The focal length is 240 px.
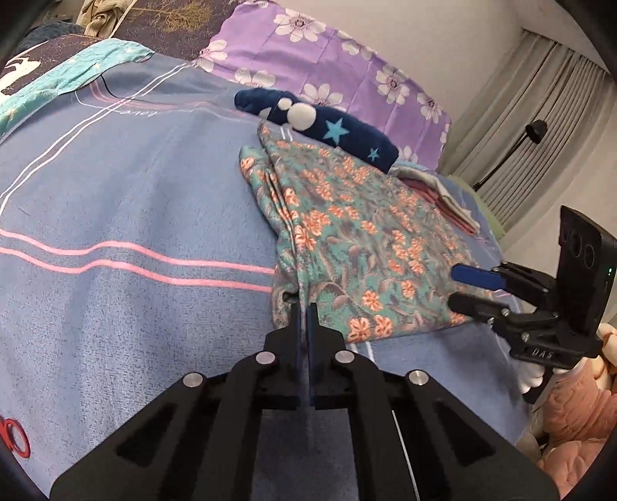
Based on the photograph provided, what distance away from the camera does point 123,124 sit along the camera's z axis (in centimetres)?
21.2

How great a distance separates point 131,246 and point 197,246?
0.04 metres

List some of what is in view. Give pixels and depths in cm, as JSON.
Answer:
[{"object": "blue bed cover", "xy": [127, 200], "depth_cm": 13.2}, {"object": "navy star-patterned cloth", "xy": [332, 129], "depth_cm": 44.7}, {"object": "purple flowered pillow", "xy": [328, 62], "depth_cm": 84.6}]

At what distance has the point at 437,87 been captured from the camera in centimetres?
113.8

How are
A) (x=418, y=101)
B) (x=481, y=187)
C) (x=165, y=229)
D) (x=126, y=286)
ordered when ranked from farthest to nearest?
(x=481, y=187) > (x=418, y=101) > (x=165, y=229) > (x=126, y=286)

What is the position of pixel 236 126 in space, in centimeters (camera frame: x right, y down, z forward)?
(-9.7, -17.3, 28.8)

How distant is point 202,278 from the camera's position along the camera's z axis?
0.13 metres

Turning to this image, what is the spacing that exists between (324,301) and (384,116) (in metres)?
1.25

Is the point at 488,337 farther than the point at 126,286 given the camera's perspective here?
Yes

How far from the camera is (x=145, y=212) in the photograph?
0.13 metres

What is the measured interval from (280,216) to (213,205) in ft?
0.17

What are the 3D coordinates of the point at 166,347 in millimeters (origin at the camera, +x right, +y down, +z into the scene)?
(-66, 46, 91)

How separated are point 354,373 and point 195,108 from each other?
38.8 centimetres

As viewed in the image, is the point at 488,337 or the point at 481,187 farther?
the point at 481,187

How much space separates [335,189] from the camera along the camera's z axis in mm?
251

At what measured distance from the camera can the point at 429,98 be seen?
3.617 feet

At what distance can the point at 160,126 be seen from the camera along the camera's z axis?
229 mm

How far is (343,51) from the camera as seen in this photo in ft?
2.75
